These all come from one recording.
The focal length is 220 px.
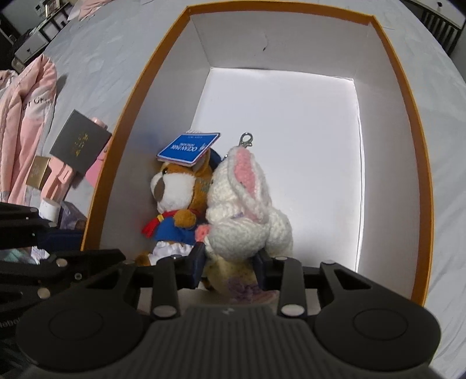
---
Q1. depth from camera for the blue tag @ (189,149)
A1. Somewhere near 17.1 centimetres.

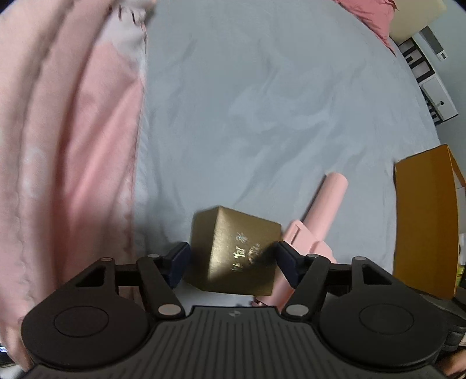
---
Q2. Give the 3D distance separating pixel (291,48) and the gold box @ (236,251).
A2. Best guess: 32.2 centimetres.

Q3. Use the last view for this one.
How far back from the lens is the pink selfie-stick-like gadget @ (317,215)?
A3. 20.3 centimetres.

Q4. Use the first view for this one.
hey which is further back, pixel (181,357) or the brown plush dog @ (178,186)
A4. The more distant is the brown plush dog @ (178,186).

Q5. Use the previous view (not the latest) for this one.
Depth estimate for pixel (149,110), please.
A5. 16.6 centimetres.

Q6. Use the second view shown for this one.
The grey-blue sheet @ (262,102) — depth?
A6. 23.0 centimetres from the camera.

